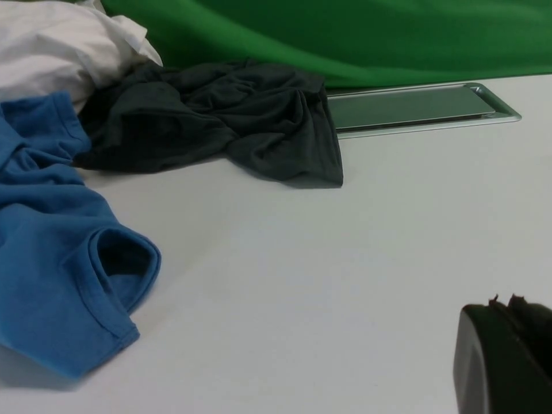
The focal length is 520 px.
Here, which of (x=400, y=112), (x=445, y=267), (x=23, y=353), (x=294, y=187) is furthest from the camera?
(x=400, y=112)

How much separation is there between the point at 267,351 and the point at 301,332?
0.025 meters

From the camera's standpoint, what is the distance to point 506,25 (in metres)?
0.616

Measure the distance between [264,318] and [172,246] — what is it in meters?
0.111

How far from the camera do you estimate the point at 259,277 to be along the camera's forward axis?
370 mm

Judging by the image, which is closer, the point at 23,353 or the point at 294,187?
the point at 23,353

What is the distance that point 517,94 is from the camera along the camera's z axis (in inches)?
24.01

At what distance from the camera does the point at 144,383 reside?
0.996 feet

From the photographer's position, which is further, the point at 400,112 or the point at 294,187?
the point at 400,112

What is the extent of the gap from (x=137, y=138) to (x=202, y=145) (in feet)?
0.196

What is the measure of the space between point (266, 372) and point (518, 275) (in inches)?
7.32

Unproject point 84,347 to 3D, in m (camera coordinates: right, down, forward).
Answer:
(-0.112, 0.082, 0.311)

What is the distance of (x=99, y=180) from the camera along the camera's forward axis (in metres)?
0.503

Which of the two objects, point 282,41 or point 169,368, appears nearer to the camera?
point 169,368

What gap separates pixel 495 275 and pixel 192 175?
28.4 cm

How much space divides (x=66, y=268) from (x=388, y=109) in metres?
0.395

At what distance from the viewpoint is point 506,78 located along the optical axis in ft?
2.147

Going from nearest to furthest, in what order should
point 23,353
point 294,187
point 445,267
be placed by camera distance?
point 23,353 < point 445,267 < point 294,187

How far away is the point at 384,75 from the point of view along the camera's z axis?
63.3 centimetres

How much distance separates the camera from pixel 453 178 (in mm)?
460

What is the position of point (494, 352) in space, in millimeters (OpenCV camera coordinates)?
(40, 27, 93)

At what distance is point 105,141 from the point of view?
487mm

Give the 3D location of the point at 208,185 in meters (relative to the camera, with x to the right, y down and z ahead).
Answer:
(-0.062, -0.020, 0.482)
